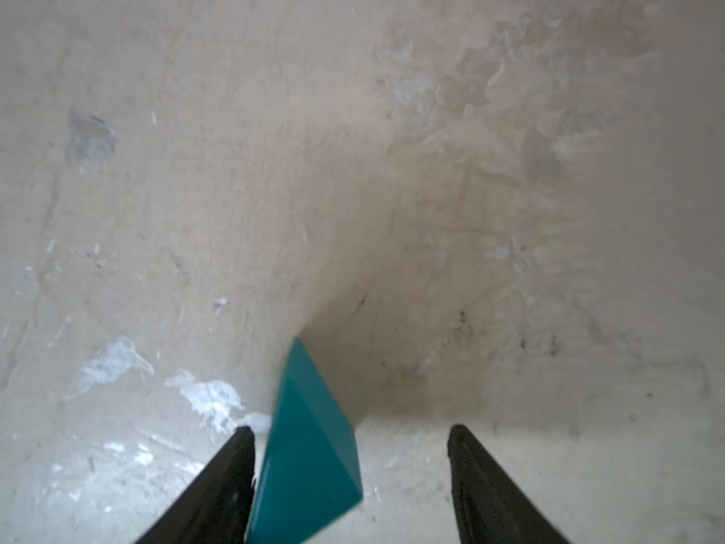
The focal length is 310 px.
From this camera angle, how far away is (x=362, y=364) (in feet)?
0.364

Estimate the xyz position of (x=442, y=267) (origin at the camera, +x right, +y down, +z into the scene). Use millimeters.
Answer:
(29, -1, 112)

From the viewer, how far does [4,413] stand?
10.0 cm

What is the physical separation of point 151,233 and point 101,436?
0.069 metres

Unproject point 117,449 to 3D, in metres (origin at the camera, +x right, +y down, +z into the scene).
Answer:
(-0.086, 0.058, 0.104)

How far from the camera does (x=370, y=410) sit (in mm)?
112

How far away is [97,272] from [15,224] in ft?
0.098

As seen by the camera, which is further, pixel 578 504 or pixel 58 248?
pixel 578 504

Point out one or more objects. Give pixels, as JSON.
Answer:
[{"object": "teal block", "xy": [307, 442]}]

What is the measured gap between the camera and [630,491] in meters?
0.124

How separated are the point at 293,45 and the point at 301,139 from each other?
3.0 cm

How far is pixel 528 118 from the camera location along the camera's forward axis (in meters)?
0.112

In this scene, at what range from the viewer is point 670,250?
0.120 metres

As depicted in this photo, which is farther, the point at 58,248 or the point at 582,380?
the point at 582,380

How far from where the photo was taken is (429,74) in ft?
0.355

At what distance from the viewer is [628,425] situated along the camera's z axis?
0.122 meters

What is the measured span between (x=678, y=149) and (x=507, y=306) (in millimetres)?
84
